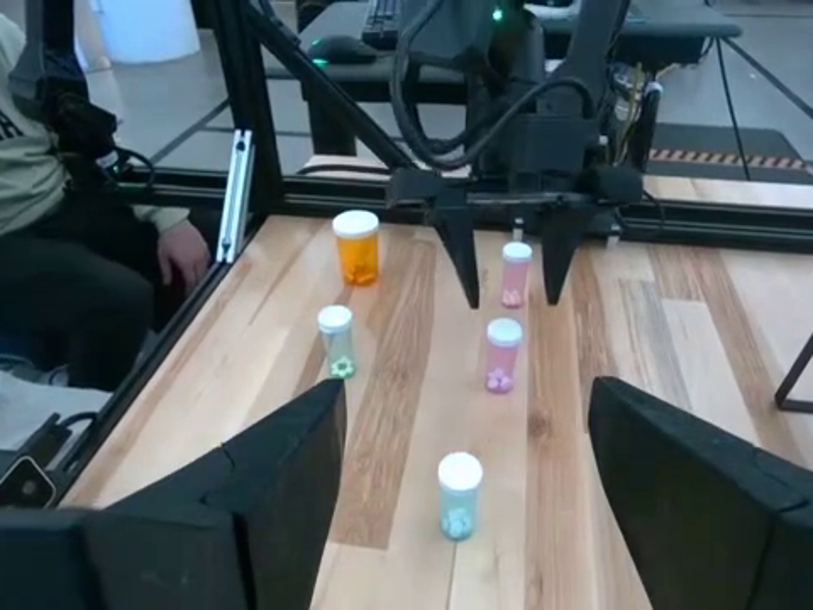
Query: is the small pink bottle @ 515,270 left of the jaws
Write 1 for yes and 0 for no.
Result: 0
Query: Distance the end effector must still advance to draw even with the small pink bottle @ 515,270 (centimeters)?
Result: 39.9
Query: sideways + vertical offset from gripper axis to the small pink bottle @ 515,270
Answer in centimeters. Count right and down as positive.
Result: (7.9, 9.4)
